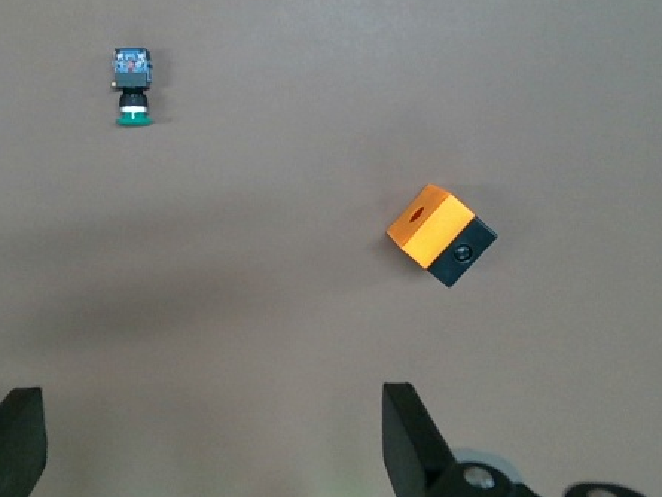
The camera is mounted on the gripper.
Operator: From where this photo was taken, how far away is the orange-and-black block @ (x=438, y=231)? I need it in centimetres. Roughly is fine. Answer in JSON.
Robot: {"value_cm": 56}
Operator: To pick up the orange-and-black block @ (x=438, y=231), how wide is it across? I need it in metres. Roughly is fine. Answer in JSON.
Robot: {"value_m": 0.09}
